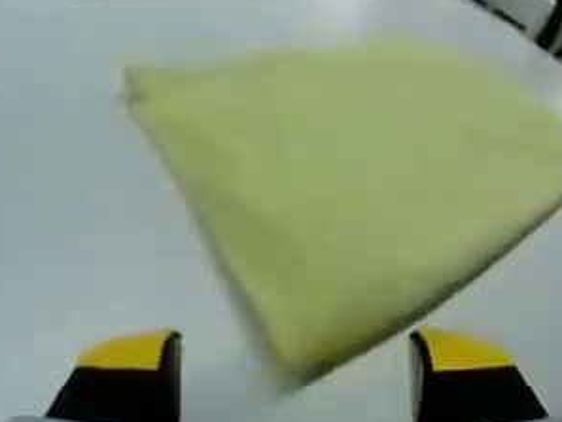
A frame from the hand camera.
greater camera distance (the surface at (93, 220), the surface at (477, 40)) = the surface at (477, 40)
camera depth of the surface at (76, 99) = 0.238m
the surface at (504, 137) distance from viewpoint = 0.303m
